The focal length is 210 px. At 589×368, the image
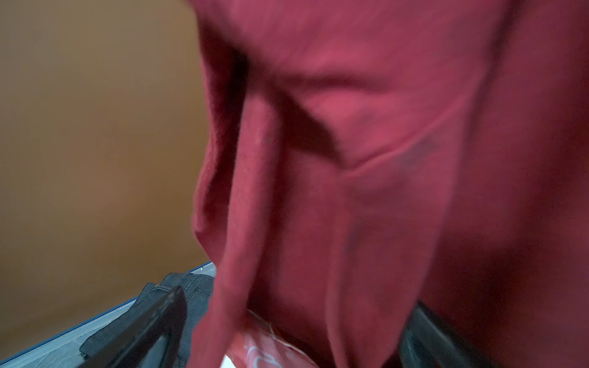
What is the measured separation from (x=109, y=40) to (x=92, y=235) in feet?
1.10

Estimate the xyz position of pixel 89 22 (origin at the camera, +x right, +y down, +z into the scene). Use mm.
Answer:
(-315, -233, 328)

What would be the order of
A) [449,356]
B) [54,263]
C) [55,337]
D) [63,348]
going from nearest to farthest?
1. [449,356]
2. [63,348]
3. [54,263]
4. [55,337]

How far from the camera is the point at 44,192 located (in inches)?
13.57

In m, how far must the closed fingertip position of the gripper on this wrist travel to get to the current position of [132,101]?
0.45

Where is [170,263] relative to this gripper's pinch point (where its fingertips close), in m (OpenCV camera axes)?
(-0.297, 0.151, 0.429)

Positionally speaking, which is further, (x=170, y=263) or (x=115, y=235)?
(x=170, y=263)

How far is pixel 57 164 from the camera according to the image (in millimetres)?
346

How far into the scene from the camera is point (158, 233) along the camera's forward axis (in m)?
0.48

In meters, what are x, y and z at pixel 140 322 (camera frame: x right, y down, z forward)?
(-0.050, 0.046, 0.071)

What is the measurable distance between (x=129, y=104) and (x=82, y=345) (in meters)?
0.38

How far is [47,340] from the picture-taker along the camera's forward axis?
15.44 inches

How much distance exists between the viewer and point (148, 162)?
431 mm

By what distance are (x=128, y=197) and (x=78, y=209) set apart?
2.99 inches

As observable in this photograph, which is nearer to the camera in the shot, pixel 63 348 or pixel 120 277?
pixel 63 348

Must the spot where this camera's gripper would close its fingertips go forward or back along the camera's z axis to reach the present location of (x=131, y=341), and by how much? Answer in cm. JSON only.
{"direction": "back", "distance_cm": 3.0}

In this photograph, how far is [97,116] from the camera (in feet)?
1.19

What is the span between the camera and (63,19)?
0.31m

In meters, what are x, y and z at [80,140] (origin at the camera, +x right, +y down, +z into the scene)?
(-0.358, -0.062, 0.357)

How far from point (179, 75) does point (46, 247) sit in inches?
14.90

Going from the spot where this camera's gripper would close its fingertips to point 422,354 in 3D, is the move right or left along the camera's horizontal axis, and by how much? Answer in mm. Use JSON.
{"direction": "right", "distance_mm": 52}

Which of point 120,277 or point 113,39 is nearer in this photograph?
point 113,39

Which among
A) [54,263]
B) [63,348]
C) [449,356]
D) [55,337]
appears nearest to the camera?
[449,356]

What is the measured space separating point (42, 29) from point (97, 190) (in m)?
0.24

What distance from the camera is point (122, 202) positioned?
1.374 ft

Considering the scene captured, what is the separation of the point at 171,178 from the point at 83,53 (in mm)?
241

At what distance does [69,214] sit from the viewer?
37.2cm
